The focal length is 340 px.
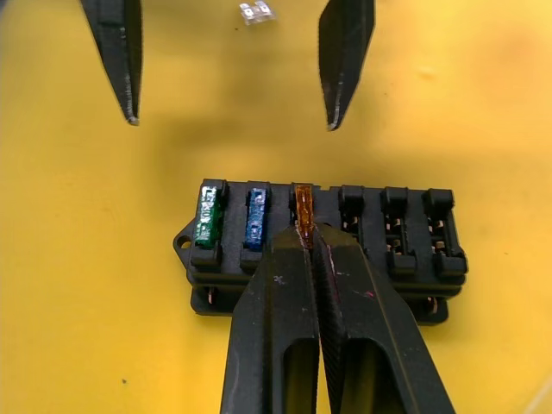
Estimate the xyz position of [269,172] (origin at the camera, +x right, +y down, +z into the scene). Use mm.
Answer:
(-3, -16, 157)

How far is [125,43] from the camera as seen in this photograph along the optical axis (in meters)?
0.111

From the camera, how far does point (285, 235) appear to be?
0.309ft

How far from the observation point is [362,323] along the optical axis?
61 mm

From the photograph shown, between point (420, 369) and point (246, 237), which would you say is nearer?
point (420, 369)

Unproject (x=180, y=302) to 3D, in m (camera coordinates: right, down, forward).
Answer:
(-0.036, 0.037, 0.130)

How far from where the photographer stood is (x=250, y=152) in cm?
16.1

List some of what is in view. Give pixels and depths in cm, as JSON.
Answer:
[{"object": "fuse box", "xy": [373, 231], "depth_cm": 11.8}, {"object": "orange fuse", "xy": [302, 207], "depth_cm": 11.1}]

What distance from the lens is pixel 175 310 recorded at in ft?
0.421

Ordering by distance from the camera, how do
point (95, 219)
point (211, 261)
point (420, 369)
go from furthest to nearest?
point (95, 219) > point (211, 261) > point (420, 369)

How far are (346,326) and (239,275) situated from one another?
0.189 ft

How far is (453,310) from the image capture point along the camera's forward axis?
0.439 ft

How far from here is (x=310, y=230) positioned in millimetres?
101

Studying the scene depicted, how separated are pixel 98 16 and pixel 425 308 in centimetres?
15.0

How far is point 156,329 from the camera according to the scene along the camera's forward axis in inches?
4.90

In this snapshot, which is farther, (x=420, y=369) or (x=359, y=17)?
(x=359, y=17)

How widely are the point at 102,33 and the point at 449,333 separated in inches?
6.52

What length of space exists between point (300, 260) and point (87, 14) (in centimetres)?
10.7
